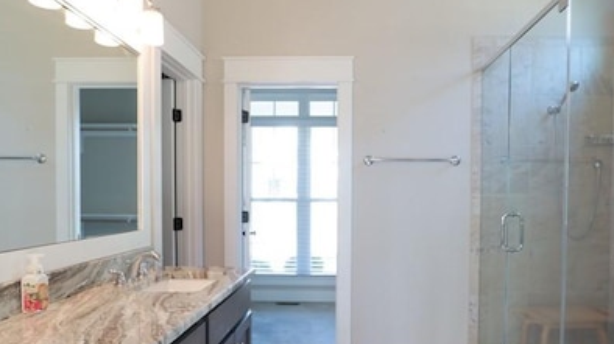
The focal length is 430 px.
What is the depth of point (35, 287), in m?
1.343
